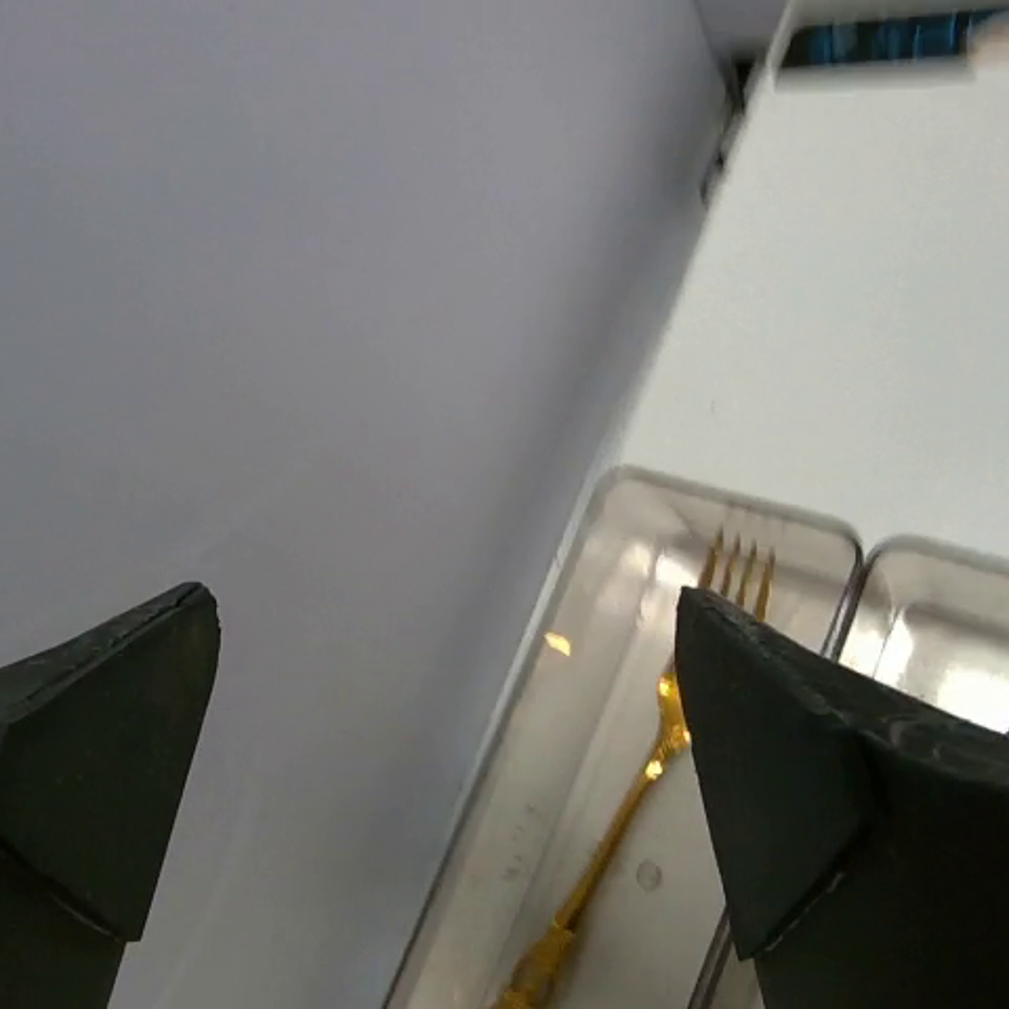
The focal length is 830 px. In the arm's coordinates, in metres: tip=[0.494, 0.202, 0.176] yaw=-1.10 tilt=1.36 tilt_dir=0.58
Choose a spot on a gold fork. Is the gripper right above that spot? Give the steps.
Gold fork: pixel (551, 957)
Going straight down, the gripper lands at: (678, 742)
Gap right in the picture ≈ -0.049 m
Gap up in the picture ≈ -0.065 m
Picture right, in the arm's axes = (cos(yaw), sin(yaw)) = (cos(-1.10), sin(-1.10)) = (0.454, -0.891)
Picture up, in the arm's axes = (-sin(yaw), cos(yaw)) = (0.891, 0.454)
Move = gap right * picture right + gap up * picture up = -0.049 * (0.454, -0.891) + (-0.065) * (0.891, 0.454) = (-0.080, 0.014) m
Goal = tip + move = (0.494, 0.202) + (-0.080, 0.014) = (0.414, 0.216) m
Distance to move = sqrt((-0.080)^2 + 0.014^2) = 0.081 m
Lined up (within 0.02 m)? 0.081 >= 0.02, so no
